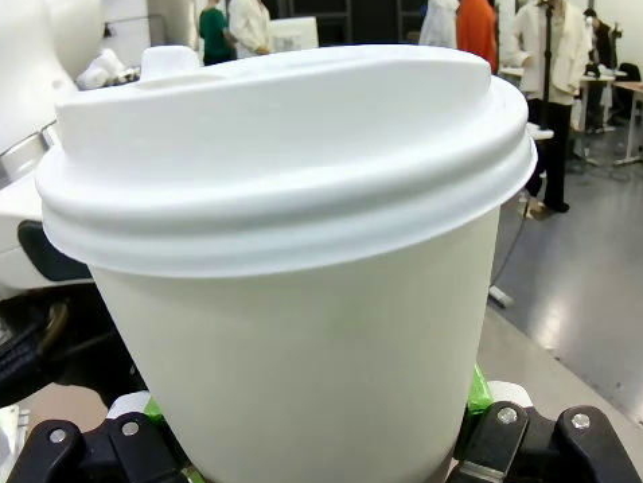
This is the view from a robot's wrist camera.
Between the spot at pixel <179, 23> and the spot at pixel <562, 217>, the lens is nearest to the spot at pixel <562, 217>.
Along the camera's viewing axis, the spot at pixel <597, 258> is two hundred fifty-one centimetres out.
The scene depth at the spot at pixel <635, 129> is four hundred thirty-seven centimetres.
The spot at pixel <638, 267> appears at a camera distance of two hundred forty centimetres.
As the crow flies, the spot at pixel <179, 23> to the spot at pixel <597, 258> is five hundred eighteen centimetres.
The z-distance from the camera to the spot at pixel <638, 217> is two hundred ninety-six centimetres.
The estimated depth of the spot at pixel <491, 349> from the camera is one hundred ninety-three centimetres.
